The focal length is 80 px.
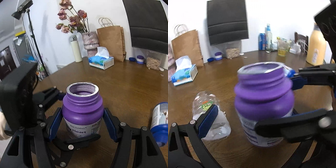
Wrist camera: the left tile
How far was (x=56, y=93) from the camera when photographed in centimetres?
16.6

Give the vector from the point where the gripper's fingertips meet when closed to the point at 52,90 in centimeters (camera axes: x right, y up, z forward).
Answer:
(-7.4, 2.9, 4.8)

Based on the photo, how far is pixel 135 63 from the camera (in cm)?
45.2

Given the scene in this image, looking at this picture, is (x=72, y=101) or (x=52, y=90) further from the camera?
(x=52, y=90)

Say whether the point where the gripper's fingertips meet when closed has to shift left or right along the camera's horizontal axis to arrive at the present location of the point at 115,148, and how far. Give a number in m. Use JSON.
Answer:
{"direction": "right", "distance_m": 0.070}

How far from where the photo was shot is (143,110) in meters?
0.17

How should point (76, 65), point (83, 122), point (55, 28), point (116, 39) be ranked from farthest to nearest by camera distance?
point (55, 28)
point (76, 65)
point (116, 39)
point (83, 122)

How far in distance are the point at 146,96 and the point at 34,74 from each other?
322 millimetres

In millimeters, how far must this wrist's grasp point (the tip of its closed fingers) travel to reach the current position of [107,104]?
132

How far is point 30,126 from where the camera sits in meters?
0.08

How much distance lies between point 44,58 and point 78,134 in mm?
1903

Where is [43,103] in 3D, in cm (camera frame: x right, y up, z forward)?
(-7.5, -3.5, 12.8)

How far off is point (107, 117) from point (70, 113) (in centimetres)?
4.7

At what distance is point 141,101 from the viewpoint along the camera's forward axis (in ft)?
0.67

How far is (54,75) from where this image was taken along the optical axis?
21.13 inches

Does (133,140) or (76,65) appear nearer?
(133,140)

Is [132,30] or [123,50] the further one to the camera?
[123,50]

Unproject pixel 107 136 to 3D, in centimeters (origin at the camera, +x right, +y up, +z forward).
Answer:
(5.6, -12.2, 15.0)

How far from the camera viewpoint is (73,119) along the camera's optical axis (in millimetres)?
88

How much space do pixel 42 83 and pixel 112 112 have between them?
0.45 metres

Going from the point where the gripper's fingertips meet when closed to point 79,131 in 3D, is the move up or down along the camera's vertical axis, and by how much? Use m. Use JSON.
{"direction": "down", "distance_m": 0.021}

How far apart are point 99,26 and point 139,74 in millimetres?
485

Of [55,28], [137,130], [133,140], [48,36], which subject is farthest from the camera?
[48,36]

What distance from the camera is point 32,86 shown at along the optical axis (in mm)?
105

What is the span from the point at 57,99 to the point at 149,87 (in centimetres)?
34.1

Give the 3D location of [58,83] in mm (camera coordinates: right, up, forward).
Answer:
(-136, 2, 414)

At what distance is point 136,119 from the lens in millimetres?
163
